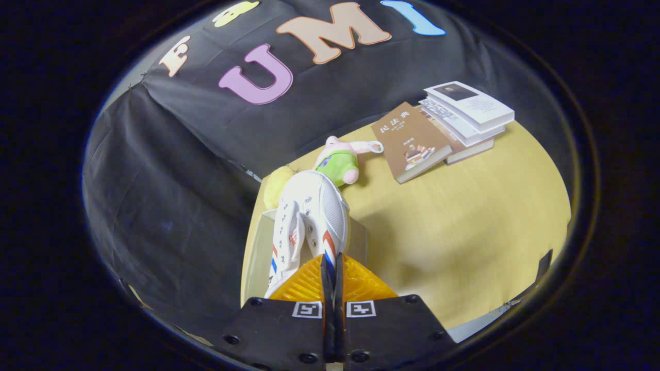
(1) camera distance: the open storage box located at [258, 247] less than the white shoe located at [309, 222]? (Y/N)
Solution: N.
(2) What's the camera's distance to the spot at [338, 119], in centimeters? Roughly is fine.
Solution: Looks like 71 centimeters.
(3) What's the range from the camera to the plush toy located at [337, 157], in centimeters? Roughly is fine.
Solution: Close to 44 centimeters.
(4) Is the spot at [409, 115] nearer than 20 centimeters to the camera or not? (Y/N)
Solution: N.
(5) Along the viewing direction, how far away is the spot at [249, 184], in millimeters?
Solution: 944 millimeters from the camera.
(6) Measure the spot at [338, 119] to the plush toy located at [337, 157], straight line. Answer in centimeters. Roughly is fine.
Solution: It's about 39 centimeters.
